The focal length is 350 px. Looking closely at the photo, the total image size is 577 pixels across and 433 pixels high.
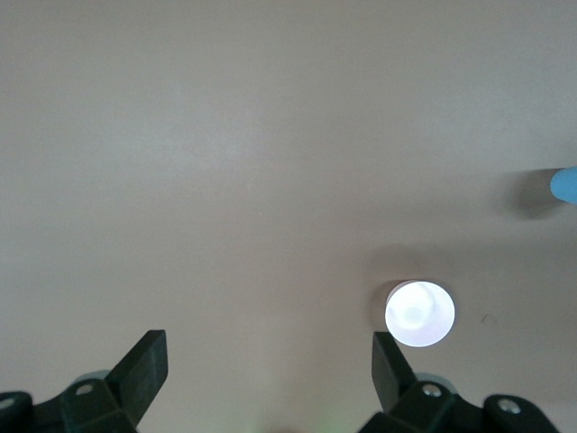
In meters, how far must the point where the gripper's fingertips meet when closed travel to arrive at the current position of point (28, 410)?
0.091

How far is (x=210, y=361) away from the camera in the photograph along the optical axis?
0.674 metres

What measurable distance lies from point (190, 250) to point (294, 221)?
7.84 inches

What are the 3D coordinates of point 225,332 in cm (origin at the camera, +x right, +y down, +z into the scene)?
(-12.5, 21.3, 66.4)

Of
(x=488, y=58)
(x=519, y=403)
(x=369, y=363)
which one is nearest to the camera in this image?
(x=519, y=403)

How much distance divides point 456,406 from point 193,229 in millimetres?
583

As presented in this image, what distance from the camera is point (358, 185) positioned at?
61.4cm

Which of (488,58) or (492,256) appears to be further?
(492,256)

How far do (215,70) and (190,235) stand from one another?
11.55 inches

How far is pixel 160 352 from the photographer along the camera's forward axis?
0.146m

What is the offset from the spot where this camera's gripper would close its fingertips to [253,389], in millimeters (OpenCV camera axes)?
(-63, 267, 514)

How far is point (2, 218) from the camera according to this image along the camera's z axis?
0.653 meters

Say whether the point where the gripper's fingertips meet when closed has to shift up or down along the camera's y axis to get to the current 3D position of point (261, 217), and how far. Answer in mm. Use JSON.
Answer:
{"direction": "up", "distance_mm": 67}

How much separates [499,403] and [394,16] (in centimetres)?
62.1

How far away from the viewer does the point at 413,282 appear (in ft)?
2.024

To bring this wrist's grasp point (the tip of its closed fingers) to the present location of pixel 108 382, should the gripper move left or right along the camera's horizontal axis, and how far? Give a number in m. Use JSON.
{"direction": "left", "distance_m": 0.051}

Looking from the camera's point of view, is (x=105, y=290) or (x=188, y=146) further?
(x=105, y=290)

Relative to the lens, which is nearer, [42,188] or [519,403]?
[519,403]

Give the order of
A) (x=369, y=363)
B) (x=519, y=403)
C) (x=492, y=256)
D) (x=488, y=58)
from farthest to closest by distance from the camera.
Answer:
(x=369, y=363) → (x=492, y=256) → (x=488, y=58) → (x=519, y=403)

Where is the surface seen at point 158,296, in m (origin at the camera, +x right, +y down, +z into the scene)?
(-0.252, 0.144, 0.660)

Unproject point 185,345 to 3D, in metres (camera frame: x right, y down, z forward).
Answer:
(-0.205, 0.242, 0.672)

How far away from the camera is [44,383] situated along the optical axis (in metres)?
0.698

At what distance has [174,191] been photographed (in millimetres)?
630

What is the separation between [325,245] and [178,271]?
10.86 inches

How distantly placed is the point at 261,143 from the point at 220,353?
0.403 m

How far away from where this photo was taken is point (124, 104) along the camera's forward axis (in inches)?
24.08

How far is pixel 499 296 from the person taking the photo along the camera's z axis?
2.068 ft
